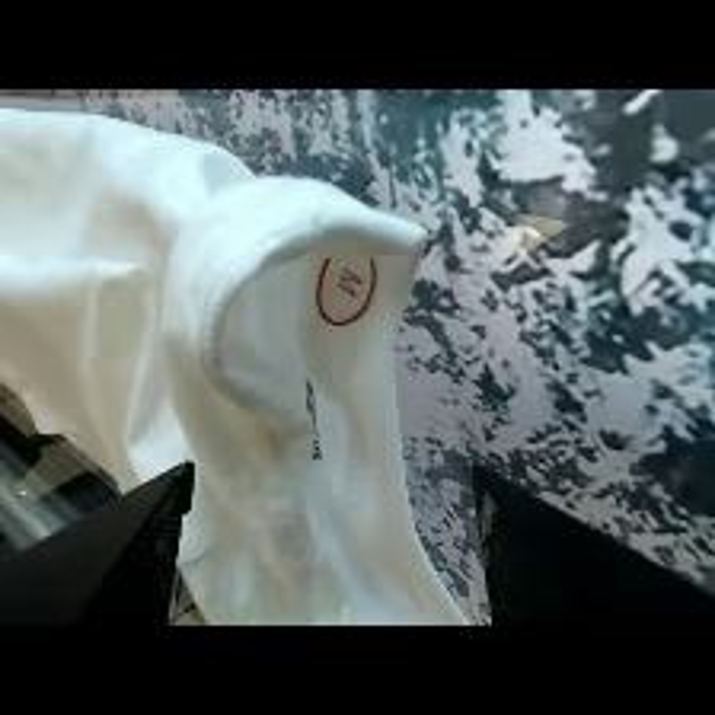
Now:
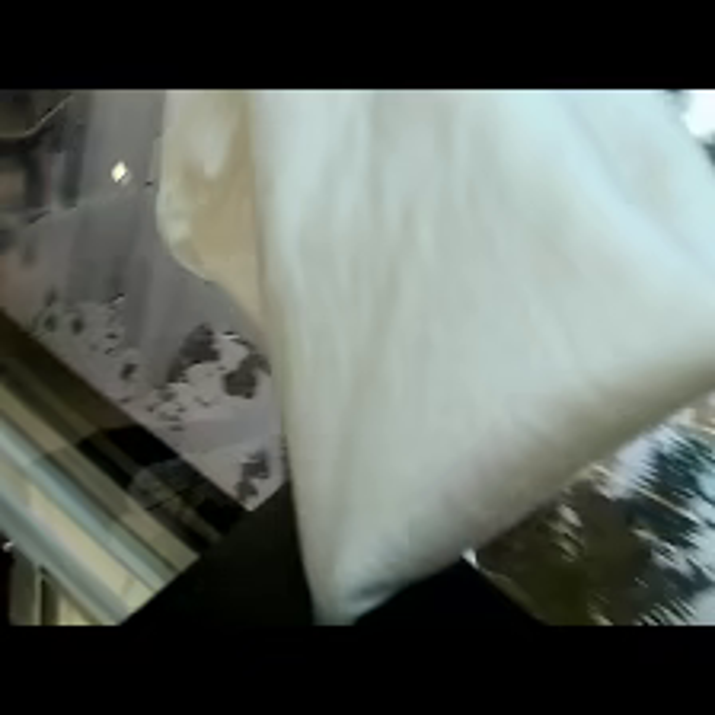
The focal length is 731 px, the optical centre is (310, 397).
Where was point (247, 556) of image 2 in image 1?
on the gripper
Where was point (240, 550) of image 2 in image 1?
on the gripper
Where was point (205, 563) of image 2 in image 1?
on the gripper
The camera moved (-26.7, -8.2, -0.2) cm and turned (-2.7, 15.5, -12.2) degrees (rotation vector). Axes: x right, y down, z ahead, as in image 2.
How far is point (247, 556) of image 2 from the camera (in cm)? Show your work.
Same point in image 1: it moves with the camera, so can't triangulate
Depth ≈ 11.7 cm
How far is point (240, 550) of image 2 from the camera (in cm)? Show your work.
Same point in image 1: it moves with the camera, so can't triangulate
Depth ≈ 12.0 cm
